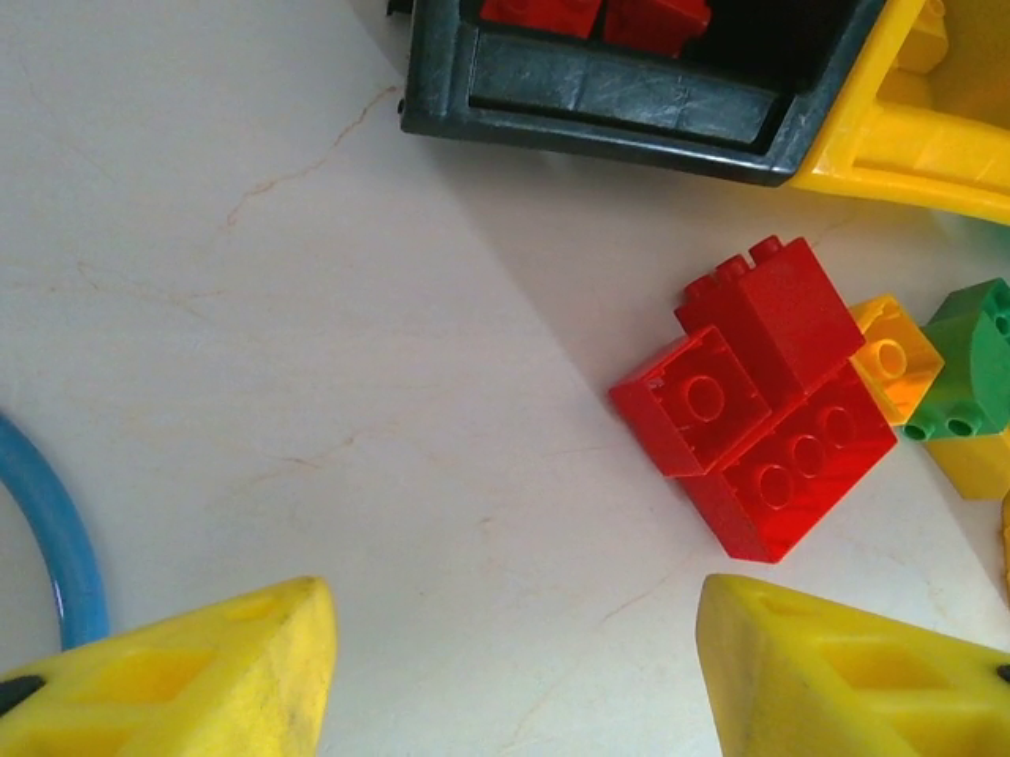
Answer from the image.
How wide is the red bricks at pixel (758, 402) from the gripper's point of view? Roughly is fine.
0.07 m
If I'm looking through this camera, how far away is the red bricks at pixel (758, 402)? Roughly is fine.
0.18 m
